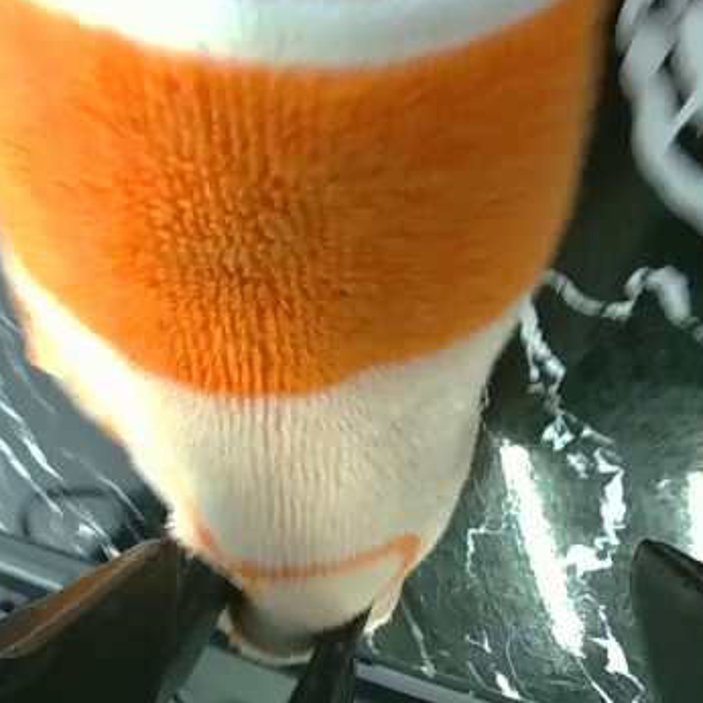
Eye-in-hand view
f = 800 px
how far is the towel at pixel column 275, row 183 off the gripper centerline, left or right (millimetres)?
13 millimetres to the left.

